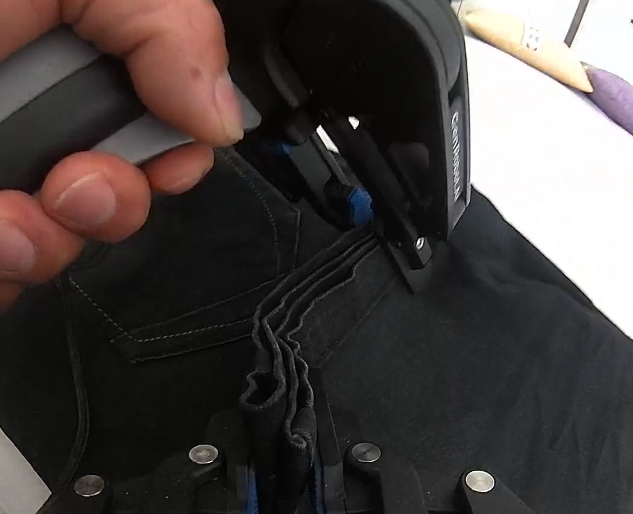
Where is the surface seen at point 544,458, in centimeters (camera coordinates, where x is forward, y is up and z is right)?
(12.1, -8.1, 9.9)

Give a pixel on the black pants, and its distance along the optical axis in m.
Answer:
[500,380], 0.141 m

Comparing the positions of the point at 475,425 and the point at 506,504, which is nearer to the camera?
the point at 506,504

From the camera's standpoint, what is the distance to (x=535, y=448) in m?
0.123

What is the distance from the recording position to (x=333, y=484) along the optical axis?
6.9 centimetres

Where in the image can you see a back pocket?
(181, 284)

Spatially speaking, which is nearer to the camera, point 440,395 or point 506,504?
point 506,504

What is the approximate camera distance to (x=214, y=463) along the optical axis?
0.227 ft

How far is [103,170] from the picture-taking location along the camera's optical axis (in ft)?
0.216

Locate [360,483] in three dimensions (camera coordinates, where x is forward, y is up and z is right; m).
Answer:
(0.068, -0.047, 0.010)

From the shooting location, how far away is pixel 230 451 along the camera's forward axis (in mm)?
77

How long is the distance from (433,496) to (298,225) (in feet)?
0.447

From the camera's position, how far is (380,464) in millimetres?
69

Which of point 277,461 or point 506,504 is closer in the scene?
point 506,504

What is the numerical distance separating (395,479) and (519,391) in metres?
0.105

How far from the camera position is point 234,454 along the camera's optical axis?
0.076 metres

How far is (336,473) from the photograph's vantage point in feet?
0.233

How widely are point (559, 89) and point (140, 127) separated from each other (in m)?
0.804

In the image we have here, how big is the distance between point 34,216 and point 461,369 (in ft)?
0.502
